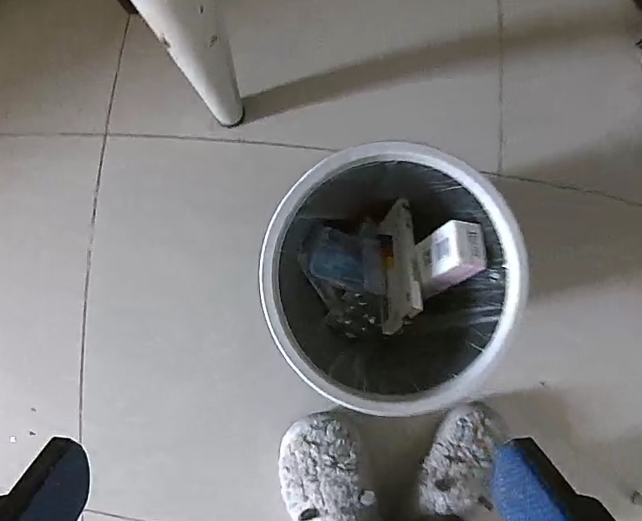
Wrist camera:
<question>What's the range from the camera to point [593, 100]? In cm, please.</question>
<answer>76.3 centimeters, roughly.</answer>
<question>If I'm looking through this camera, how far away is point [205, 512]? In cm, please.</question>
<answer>About 70.9 centimeters.</answer>
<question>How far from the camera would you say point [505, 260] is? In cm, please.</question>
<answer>Depth: 48.1 centimeters.</answer>
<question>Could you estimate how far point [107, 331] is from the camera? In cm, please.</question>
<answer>The depth is 71.2 centimeters.</answer>
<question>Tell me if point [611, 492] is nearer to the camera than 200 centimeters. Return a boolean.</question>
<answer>true</answer>
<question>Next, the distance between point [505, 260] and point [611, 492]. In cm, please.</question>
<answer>I get 59.2 centimeters.</answer>
